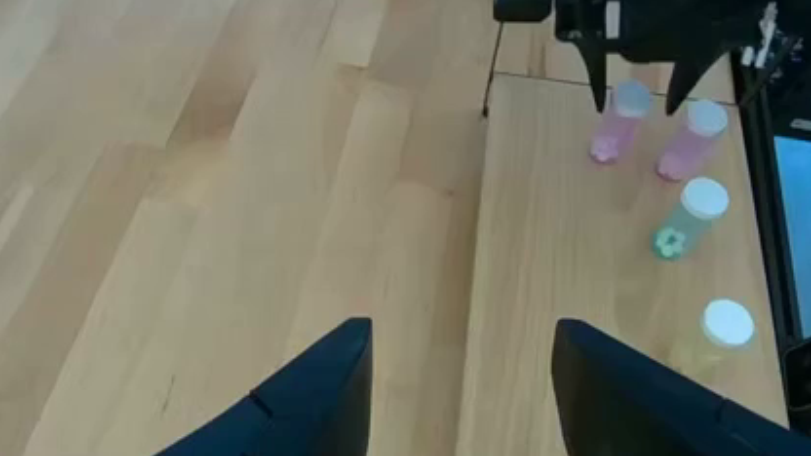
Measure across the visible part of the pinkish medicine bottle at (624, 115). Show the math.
True size: about 6.2 cm
Edges: (605, 162), (638, 83)
Size in the image = sqrt((638 - 605)^2 + (162 - 83)^2) = 86 px
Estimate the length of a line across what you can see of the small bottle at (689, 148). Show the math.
True size: about 6.2 cm
Edges: (673, 180), (714, 102)
Size in the image = sqrt((714 - 673)^2 + (180 - 102)^2) = 88 px
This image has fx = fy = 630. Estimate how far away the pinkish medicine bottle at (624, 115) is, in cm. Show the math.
Distance from the camera = focal length * true size / size in the image = 630 * 6.2 / 86 = 45.4 cm
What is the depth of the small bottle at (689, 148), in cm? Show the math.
Distance from the camera = focal length * true size / size in the image = 630 * 6.2 / 88 = 44.4 cm
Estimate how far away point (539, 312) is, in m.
0.404
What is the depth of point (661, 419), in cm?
7.0
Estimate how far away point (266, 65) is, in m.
0.558
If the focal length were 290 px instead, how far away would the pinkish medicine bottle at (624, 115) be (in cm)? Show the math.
Distance from the camera = focal length * true size / size in the image = 290 * 6.2 / 86 = 20.9 cm
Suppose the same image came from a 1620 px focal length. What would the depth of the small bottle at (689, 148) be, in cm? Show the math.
Distance from the camera = focal length * true size / size in the image = 1620 * 6.2 / 88 = 114.1 cm
